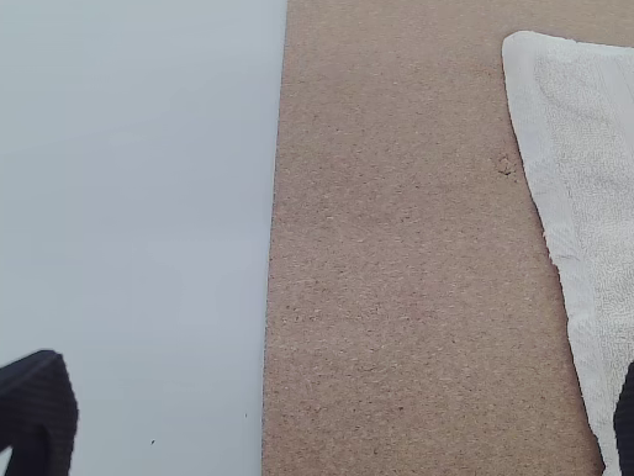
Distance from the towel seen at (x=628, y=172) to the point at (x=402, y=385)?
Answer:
17.5 cm
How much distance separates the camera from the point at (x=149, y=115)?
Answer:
38.3 cm
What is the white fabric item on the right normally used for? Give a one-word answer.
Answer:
Drying
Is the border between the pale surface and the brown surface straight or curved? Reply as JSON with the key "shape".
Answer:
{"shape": "straight"}
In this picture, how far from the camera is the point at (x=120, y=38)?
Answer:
42.3 cm
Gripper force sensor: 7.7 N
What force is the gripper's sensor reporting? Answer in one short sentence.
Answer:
The gripper's force sensor reports 7.7 N.
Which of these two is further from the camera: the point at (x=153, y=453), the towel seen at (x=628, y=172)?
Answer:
the towel seen at (x=628, y=172)
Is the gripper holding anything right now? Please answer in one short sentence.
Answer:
No, the gripper doesn't appear to be holding anything.
